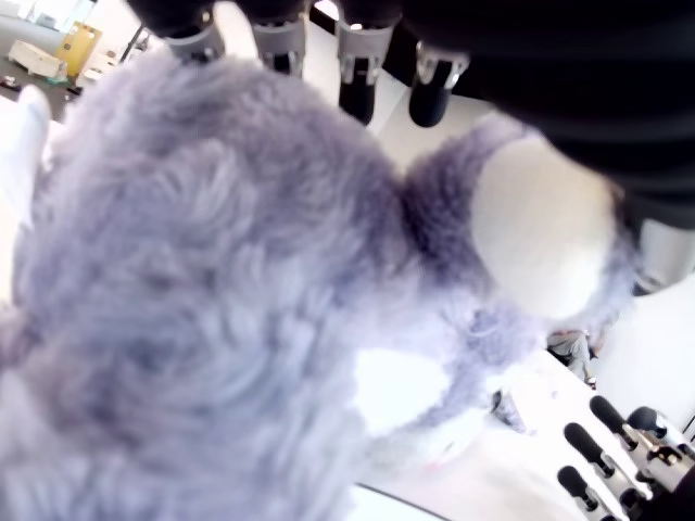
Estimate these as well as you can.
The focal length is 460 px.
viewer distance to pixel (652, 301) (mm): 3127
